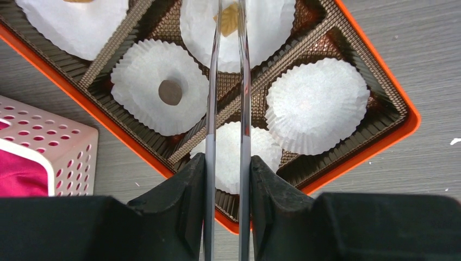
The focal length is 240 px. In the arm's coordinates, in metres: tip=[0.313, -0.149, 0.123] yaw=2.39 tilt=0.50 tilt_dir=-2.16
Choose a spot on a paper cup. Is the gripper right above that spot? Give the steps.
Paper cup: at (319, 94)
Where the gripper would land: (235, 117)
Offset right in the image: about 0.081 m
Offset up in the image: about 0.022 m
Image right, in the arm's axes = (cos(yaw), sin(yaw)) = (cos(2.39), sin(2.39)) = (-0.731, 0.683)
Image up, in the arm's axes = (-sin(yaw), cos(yaw)) = (-0.683, -0.731)
Move = offset right * image right + offset up * image up = 0.081 * (-0.731, 0.683) + 0.022 * (-0.683, -0.731) = (-0.074, 0.039) m
Target = tip + move = (0.313, -0.149) + (-0.074, 0.039) = (0.239, -0.110) m
Length of the move = sqrt((-0.074)^2 + 0.039^2) = 0.084 m
Lined up (within 0.02 m)? 0.084 >= 0.02, so no
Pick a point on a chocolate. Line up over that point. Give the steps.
Chocolate: at (170, 92)
Where the gripper would land: (235, 117)
Offset right in the image: about -0.064 m
Offset up in the image: about 0.023 m
Image right, in the arm's axes = (cos(yaw), sin(yaw)) = (cos(2.39), sin(2.39)) = (-0.731, 0.683)
Image up, in the arm's axes = (-sin(yaw), cos(yaw)) = (-0.683, -0.731)
Move = offset right * image right + offset up * image up = -0.064 * (-0.731, 0.683) + 0.023 * (-0.683, -0.731) = (0.031, -0.061) m
Target = tip + move = (0.313, -0.149) + (0.031, -0.061) = (0.344, -0.210) m
Length of the move = sqrt(0.031^2 + (-0.061)^2) = 0.068 m
Lined up before moving (within 0.02 m)? 0.068 >= 0.02, so no
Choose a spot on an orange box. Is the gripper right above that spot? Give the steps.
Orange box: at (301, 169)
Where the gripper would land: (235, 117)
Offset right in the image: about 0.068 m
Offset up in the image: about -0.051 m
Image right, in the arm's axes = (cos(yaw), sin(yaw)) = (cos(2.39), sin(2.39)) = (-0.731, 0.683)
Image up, in the arm's axes = (-sin(yaw), cos(yaw)) = (-0.683, -0.731)
Move = offset right * image right + offset up * image up = 0.068 * (-0.731, 0.683) + (-0.051) * (-0.683, -0.731) = (-0.015, 0.084) m
Target = tip + move = (0.313, -0.149) + (-0.015, 0.084) = (0.298, -0.065) m
Length of the move = sqrt((-0.015)^2 + 0.084^2) = 0.085 m
Lined up (within 0.02 m)? 0.085 >= 0.02, so no
